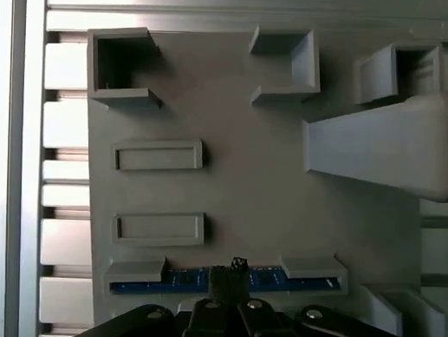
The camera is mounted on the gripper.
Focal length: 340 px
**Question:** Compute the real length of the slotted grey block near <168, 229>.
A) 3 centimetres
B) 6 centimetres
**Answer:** B)

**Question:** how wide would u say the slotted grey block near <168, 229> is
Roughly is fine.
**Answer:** 2 centimetres

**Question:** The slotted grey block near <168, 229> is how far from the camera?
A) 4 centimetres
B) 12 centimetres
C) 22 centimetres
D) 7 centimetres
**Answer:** C)

